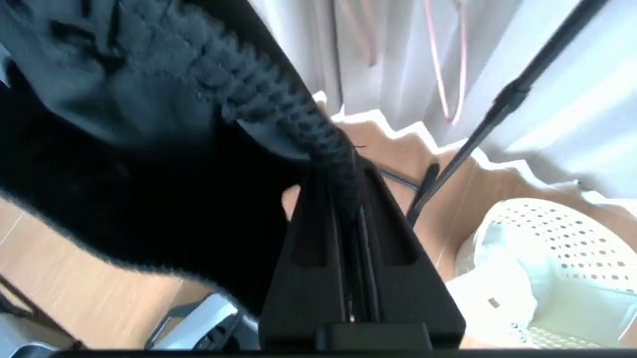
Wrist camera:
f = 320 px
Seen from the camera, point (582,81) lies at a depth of 28.0 inches.
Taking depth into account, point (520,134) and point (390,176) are 18.3 inches apart.
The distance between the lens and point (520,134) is 38.8 inches.
